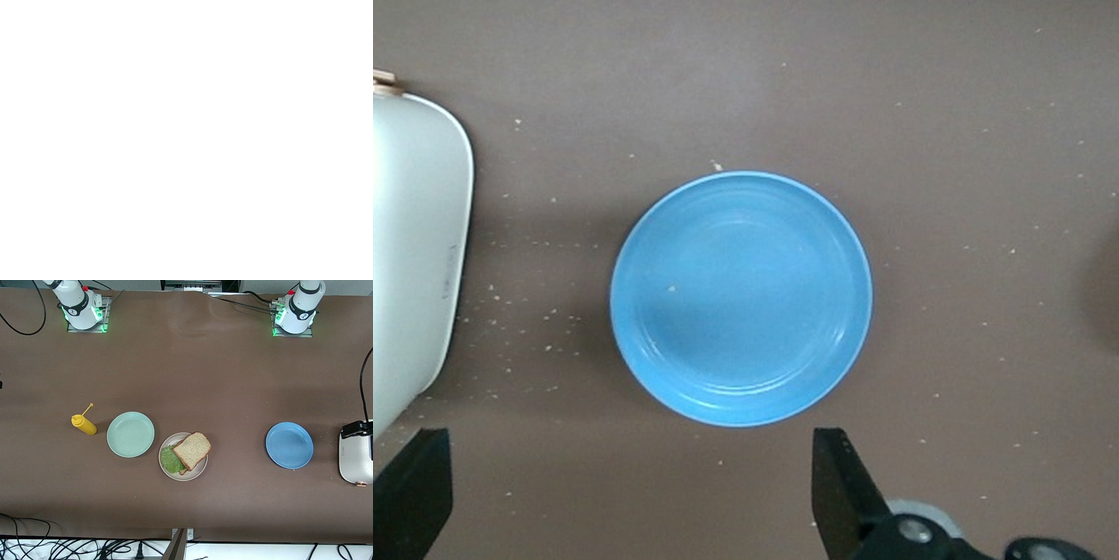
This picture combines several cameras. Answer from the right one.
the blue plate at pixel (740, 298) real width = 0.20 m
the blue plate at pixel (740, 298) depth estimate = 0.48 m
